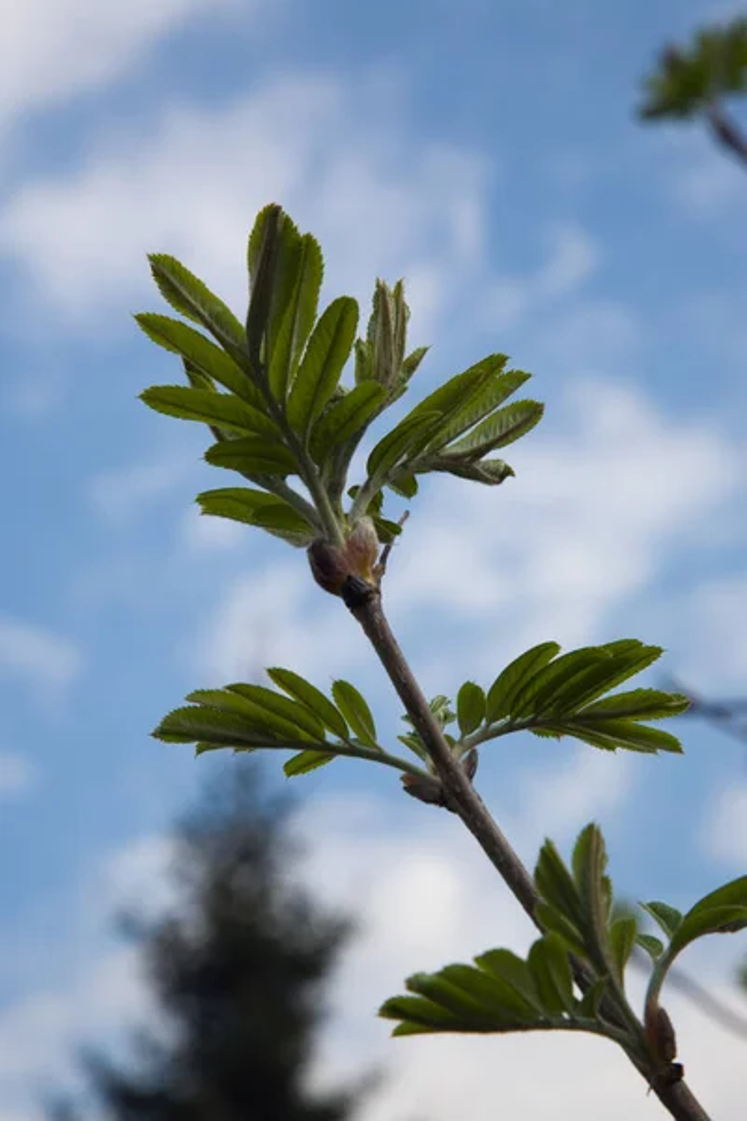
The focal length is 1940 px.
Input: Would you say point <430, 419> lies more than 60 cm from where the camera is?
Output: no
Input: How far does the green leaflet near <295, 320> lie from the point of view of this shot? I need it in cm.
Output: 31.2 cm.
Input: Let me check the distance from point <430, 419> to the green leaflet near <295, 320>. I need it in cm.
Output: It's about 2.7 cm.
